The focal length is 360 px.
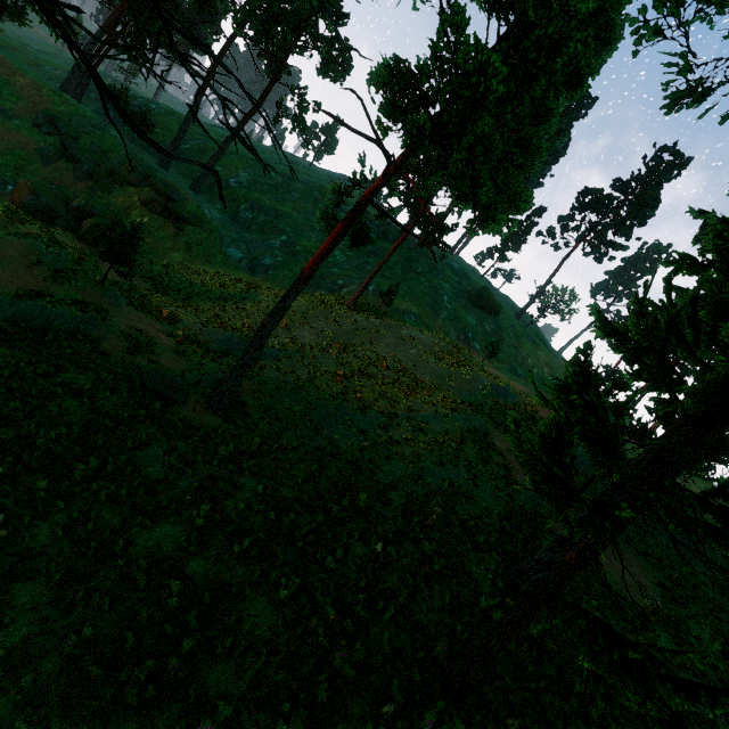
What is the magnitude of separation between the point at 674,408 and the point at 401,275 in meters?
36.7

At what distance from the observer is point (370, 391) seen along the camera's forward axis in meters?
20.5

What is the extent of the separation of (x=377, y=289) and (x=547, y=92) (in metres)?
30.5

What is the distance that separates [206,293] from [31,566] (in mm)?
28693

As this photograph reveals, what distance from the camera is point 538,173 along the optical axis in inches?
2685

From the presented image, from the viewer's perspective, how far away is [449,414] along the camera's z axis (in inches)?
805

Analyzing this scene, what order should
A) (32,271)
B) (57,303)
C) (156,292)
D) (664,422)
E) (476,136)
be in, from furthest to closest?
(156,292)
(664,422)
(32,271)
(57,303)
(476,136)

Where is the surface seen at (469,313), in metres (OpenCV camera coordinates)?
(15.13, -7.28, 52.34)

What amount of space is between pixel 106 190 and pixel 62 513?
36.3 meters

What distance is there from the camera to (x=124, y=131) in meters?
50.9

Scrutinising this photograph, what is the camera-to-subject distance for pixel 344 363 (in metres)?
22.8

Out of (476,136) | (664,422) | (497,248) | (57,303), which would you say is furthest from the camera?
(497,248)

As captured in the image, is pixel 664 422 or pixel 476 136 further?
pixel 664 422

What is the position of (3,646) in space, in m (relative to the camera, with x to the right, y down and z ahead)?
(-5.87, 4.59, 5.93)

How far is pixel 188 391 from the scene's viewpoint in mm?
14805

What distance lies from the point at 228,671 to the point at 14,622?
12.3 feet

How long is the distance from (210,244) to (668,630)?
42149mm

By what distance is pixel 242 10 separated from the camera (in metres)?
36.9

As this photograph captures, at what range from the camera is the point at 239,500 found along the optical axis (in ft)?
33.2

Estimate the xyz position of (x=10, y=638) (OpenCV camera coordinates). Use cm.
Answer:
(-586, 454, 604)

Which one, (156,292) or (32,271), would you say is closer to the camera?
(32,271)

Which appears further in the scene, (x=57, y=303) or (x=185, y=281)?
(x=185, y=281)

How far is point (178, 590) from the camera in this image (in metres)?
7.26
